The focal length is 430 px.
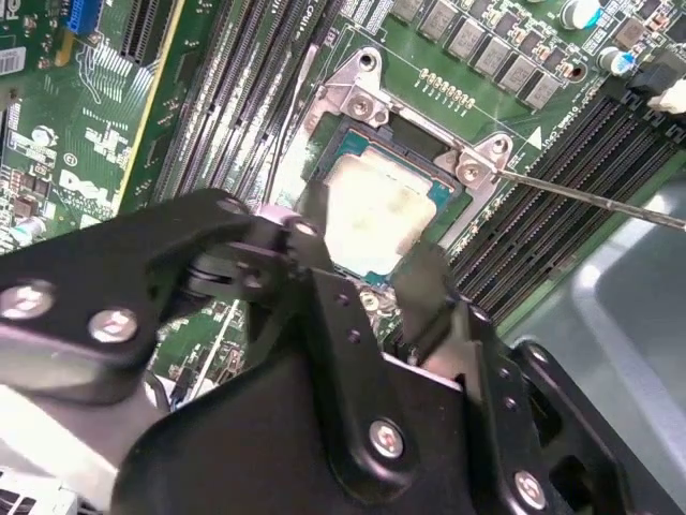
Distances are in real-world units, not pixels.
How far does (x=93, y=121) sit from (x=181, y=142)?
3.4 centimetres

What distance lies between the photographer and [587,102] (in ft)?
0.478

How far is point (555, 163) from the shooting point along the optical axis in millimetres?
152

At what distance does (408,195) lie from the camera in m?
0.158

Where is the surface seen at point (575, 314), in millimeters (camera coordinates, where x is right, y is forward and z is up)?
(96, 173, -25)

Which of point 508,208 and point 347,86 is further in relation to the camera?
point 508,208

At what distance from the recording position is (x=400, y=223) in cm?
16.5

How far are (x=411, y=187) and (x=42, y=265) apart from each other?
0.391ft

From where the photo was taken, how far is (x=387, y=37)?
0.138 meters

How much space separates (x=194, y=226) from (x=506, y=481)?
0.256ft

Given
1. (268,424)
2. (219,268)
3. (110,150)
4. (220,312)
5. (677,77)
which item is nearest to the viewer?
(268,424)

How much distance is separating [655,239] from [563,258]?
32mm

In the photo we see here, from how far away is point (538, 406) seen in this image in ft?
0.352

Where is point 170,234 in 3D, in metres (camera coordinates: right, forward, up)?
(-0.036, 0.088, 0.004)

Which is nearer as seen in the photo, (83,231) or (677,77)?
(83,231)

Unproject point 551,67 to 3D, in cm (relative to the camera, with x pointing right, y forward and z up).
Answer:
(7.0, 14.0, 6.2)

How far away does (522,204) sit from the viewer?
0.161m

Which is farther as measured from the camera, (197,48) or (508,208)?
(508,208)

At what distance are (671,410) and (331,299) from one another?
11.5 cm

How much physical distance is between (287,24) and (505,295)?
0.139m

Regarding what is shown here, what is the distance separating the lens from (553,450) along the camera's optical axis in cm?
10.0

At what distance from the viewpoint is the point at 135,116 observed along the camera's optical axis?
0.156 m

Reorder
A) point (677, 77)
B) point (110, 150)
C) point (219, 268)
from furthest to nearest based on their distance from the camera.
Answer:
point (110, 150) > point (677, 77) > point (219, 268)
